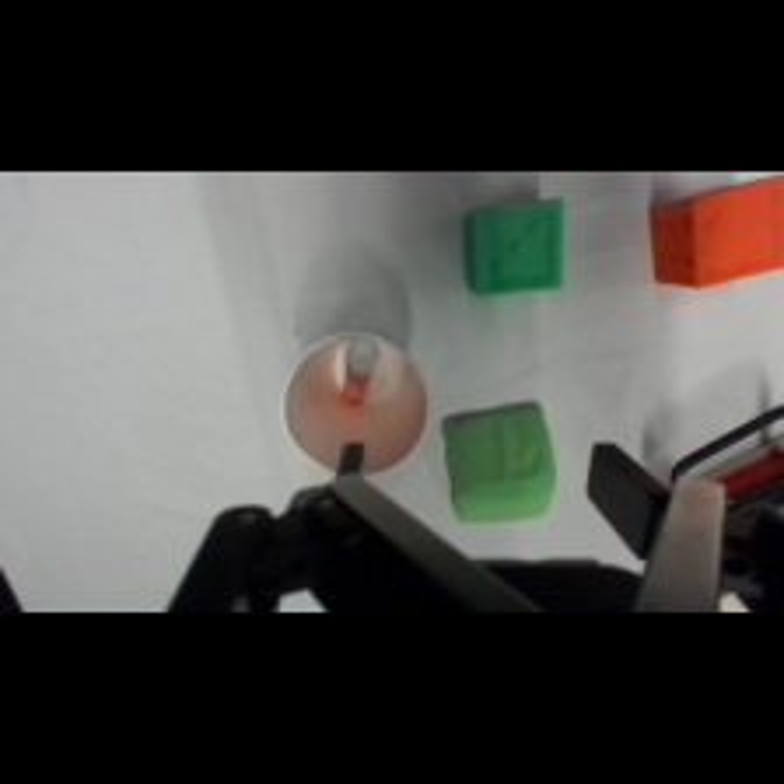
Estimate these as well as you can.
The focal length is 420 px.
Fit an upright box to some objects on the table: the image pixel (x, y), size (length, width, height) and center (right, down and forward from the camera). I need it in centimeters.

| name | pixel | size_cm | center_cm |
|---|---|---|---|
| green plastic block | [502, 463] | [8.2, 8.1, 4.5] | [8.5, 5.7, 33.9] |

